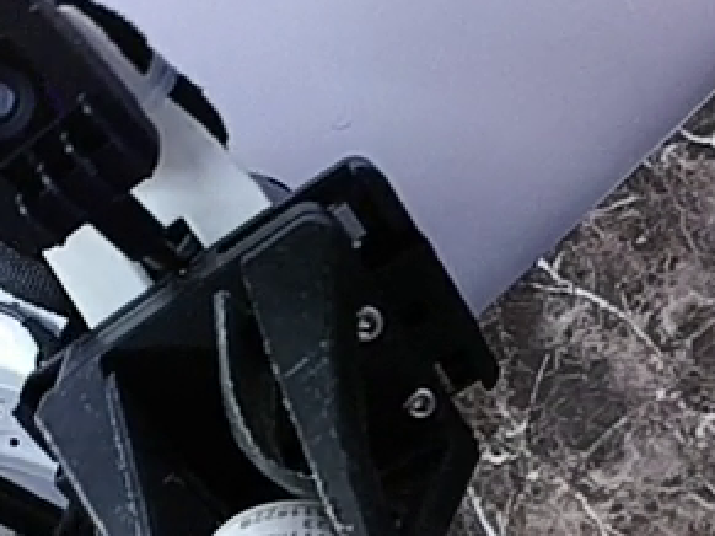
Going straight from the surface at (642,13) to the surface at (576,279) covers 0.23 meters.
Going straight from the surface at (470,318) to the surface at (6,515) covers 0.64 meters.
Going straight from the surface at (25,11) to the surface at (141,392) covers 0.08 meters.
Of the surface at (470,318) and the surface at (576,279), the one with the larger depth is the surface at (576,279).
